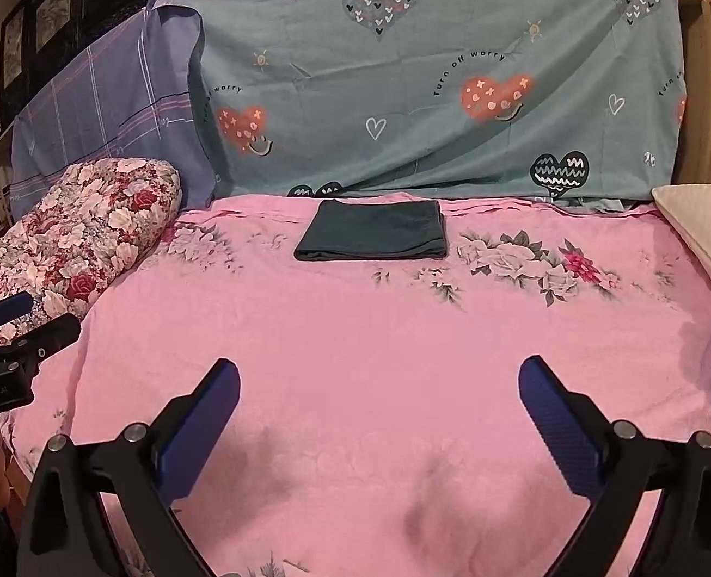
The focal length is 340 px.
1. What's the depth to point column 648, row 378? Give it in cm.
27.8 centimetres
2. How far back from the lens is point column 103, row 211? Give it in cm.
61.5 centimetres
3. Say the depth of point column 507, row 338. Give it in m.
0.377 metres
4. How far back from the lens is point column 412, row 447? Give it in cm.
28.3 centimetres
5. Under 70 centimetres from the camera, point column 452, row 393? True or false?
True
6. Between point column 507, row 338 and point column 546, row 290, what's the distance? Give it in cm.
12.4 centimetres
